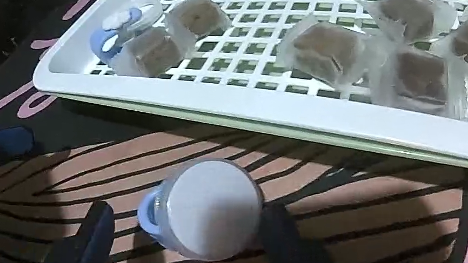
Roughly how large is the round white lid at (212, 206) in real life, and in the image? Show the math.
Actual span: about 3.5 cm
Endpoints: (187, 169), (241, 249)
Span in pixels = sqrt((241 - 187)^2 + (249 - 169)^2) = 97 px
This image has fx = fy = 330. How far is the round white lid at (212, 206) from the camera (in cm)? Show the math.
Distance from the camera = focal length * actual span / span in pixels = 330 * 3.5 / 97 = 11.9 cm
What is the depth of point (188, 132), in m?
0.176
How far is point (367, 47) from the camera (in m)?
0.128
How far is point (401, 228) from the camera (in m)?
0.103
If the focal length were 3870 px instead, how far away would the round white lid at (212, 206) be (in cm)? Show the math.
Distance from the camera = focal length * actual span / span in pixels = 3870 * 3.5 / 97 = 139.6 cm
